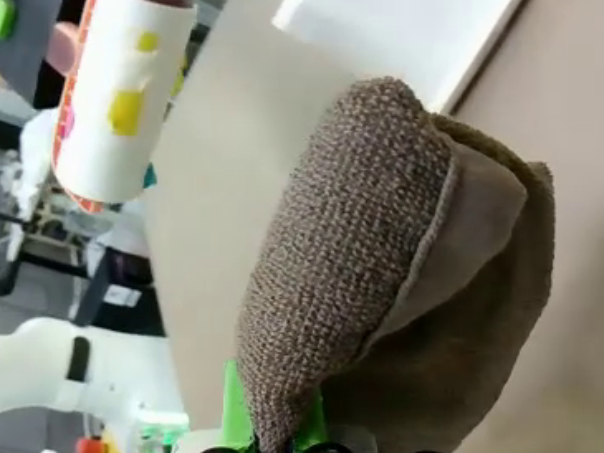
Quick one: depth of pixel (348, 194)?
10.0 centimetres
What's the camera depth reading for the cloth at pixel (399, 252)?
10.1 centimetres
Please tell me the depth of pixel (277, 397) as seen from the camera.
10.6 centimetres
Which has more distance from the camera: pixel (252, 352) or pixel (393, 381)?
pixel (393, 381)
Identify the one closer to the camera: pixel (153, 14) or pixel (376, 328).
pixel (376, 328)
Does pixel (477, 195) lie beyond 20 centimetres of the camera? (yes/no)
no
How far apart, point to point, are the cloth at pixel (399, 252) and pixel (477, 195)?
1.9 centimetres
